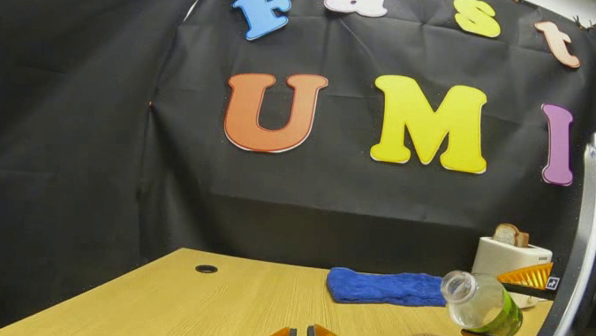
**Would you say pixel (81, 219) lies more than 100 cm from where the camera is?**
no

**Compare pixel (431, 117) with pixel (84, 300): which one is closer to the camera?**
pixel (84, 300)

**Who's closer to the camera, pixel (404, 301) or pixel (501, 55)?**
pixel (404, 301)

**Find the distance between pixel (297, 134) and the camera.**
approx. 80.1 cm

